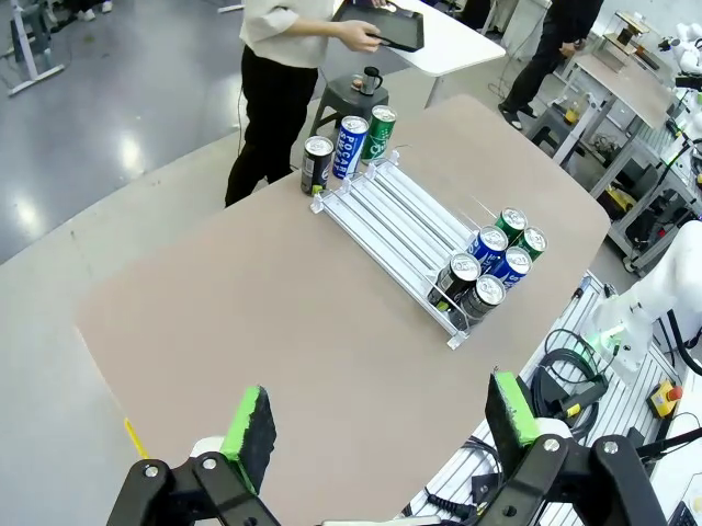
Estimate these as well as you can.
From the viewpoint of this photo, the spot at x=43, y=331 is 4.3 ft away.
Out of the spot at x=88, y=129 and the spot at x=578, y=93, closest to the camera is the spot at x=88, y=129.
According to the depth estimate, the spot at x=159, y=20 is 8.8 ft from the camera.
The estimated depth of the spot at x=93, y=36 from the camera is 8.1 ft.
